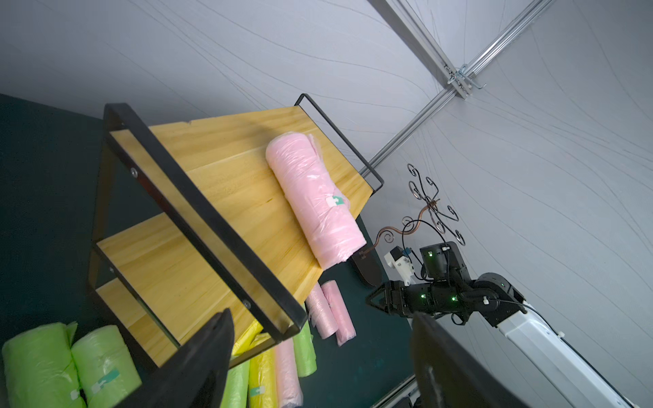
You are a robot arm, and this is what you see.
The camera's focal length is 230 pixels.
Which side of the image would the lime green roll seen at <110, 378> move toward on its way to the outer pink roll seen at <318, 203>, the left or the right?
Right.
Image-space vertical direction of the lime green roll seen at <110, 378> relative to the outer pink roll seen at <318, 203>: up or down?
Down.
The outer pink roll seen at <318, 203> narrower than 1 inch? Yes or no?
No.
